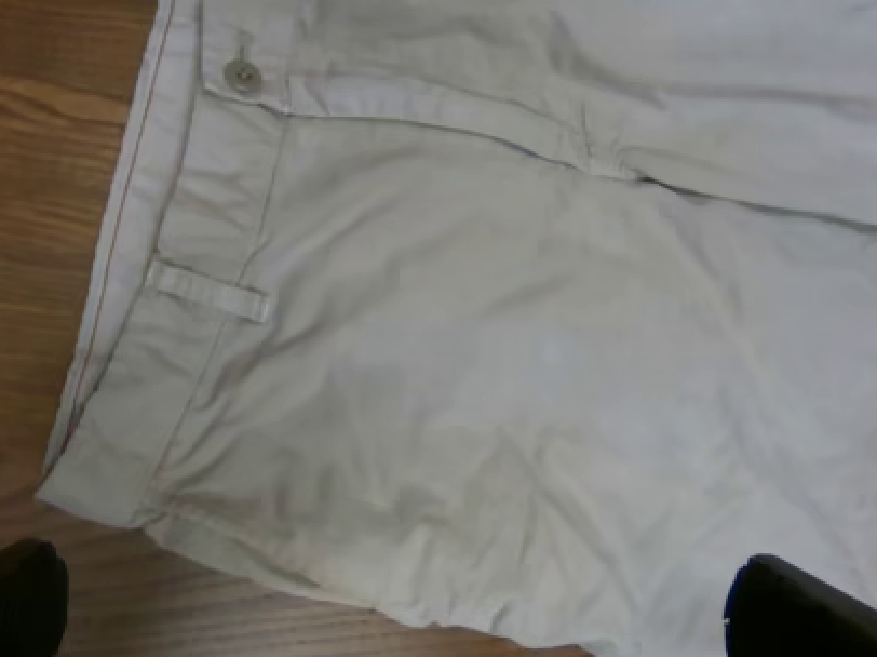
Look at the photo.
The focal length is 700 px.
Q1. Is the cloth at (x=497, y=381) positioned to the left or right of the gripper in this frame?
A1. From what I can see, right.

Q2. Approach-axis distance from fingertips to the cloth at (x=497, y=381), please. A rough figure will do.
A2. 23 cm from the fingertips.

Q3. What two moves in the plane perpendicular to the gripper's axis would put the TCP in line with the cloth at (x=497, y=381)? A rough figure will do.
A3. Move the gripper 5 cm right and 10 cm down.

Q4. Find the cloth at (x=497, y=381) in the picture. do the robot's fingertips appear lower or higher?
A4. The robot's fingertips are lower in the picture.

